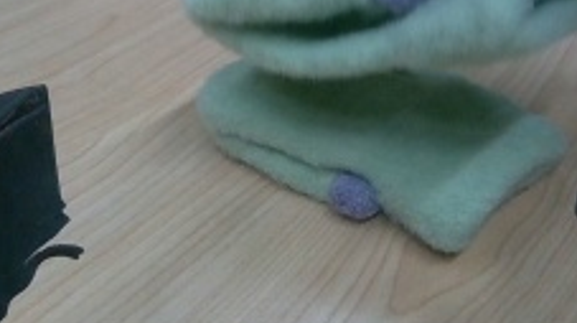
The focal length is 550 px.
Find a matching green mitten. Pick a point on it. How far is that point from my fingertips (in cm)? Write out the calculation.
Where the fingertips would meet: at (314, 128), depth ≈ 11.4 cm
Matching green mitten: at (407, 146), depth ≈ 16.9 cm
Ahead = object depth - fingertip depth = 16.9 - 11.4 = 5.5 cm
Right of the fingertips ≈ 3.4 cm
Down from the fingertips ≈ 0.9 cm
Total distance = √(ahead² + right² + down²) = √(5.5² + 3.4² + 0.9²) = 6.5 cm
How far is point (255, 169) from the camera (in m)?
0.20
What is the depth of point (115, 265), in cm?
16.7
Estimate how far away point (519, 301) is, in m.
0.14
